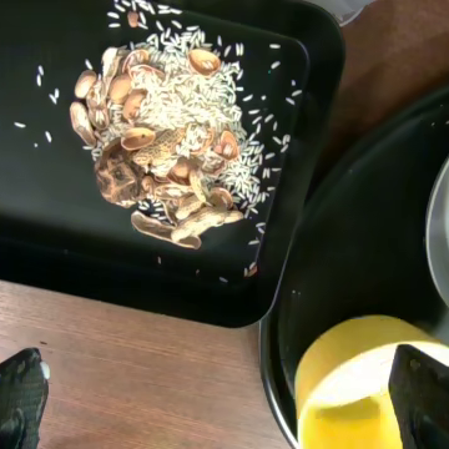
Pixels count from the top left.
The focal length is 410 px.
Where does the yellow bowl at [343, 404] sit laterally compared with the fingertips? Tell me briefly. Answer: Around 89mm to the right.
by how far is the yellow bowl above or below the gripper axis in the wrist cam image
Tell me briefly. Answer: Target offset 172mm down.
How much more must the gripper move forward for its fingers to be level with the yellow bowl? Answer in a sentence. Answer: That'd be 134mm.
